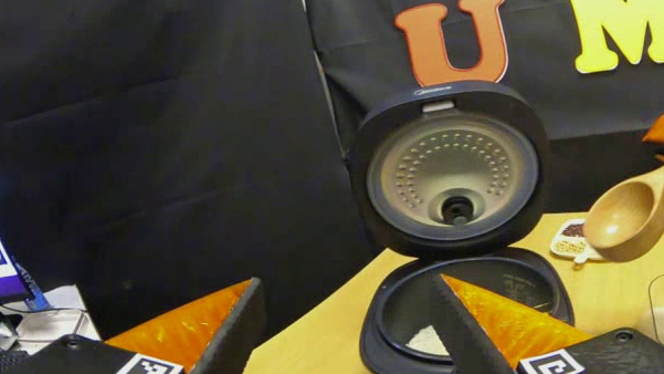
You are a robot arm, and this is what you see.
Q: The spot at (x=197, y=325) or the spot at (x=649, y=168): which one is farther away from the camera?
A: When the spot at (x=197, y=325) and the spot at (x=649, y=168) are compared by camera distance, the farther is the spot at (x=649, y=168).
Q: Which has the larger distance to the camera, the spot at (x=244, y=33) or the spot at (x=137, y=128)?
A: Between the spot at (x=244, y=33) and the spot at (x=137, y=128), the object deeper in the scene is the spot at (x=244, y=33).
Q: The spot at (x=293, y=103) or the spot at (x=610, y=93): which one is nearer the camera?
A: Between the spot at (x=293, y=103) and the spot at (x=610, y=93), the one closer to the camera is the spot at (x=610, y=93).
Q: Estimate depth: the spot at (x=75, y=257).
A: Along the camera's viewing axis, the spot at (x=75, y=257) is 708 mm out.
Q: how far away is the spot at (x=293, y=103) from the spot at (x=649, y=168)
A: Between the spot at (x=649, y=168) and the spot at (x=293, y=103), the distance is 1007 mm.
